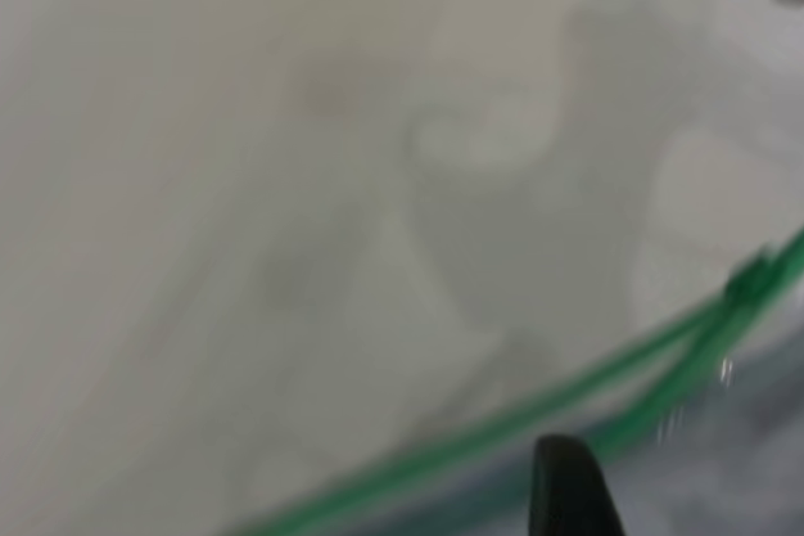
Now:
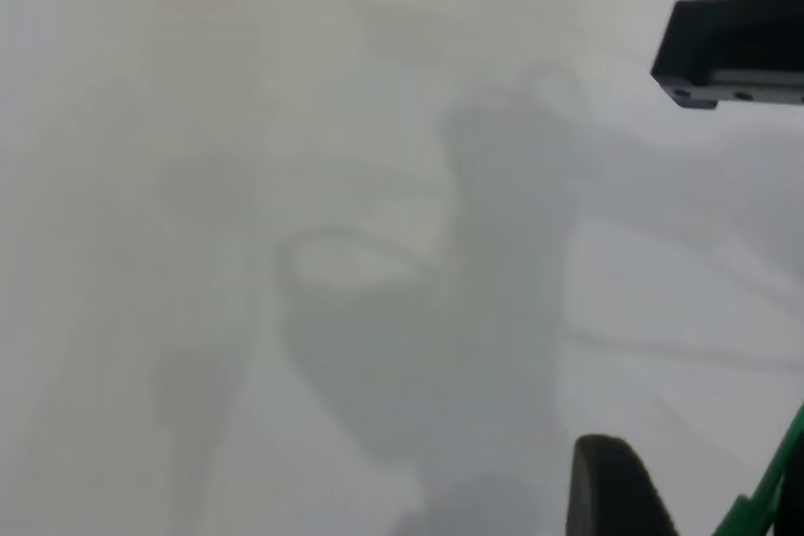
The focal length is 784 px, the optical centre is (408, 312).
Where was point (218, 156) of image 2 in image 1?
out of view
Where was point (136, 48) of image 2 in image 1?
out of view
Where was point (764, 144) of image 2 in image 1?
out of view
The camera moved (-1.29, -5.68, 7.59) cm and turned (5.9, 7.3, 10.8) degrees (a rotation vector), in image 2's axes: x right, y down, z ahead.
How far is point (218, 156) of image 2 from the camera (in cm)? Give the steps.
In image 1: out of view, so can't triangulate
Depth by eye ≈ 28.1 cm
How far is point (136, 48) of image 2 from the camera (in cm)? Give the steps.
In image 1: out of view, so can't triangulate
Depth by eye ≈ 28.4 cm
